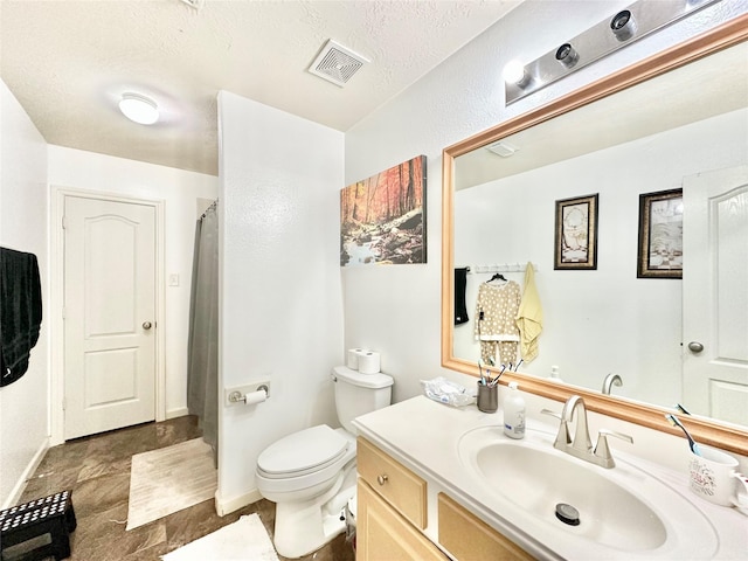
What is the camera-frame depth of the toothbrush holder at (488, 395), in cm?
115.1
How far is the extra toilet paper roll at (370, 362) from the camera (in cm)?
175.8
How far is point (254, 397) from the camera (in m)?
1.684
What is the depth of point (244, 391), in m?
1.679
